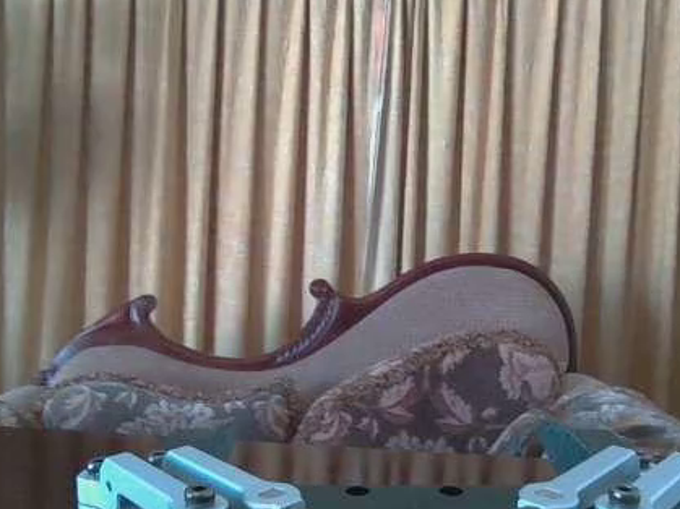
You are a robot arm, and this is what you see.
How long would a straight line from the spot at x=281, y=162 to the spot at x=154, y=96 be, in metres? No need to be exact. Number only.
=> 0.57
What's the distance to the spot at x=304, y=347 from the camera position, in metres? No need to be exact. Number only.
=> 2.02
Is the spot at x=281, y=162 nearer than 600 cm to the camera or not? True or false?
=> true
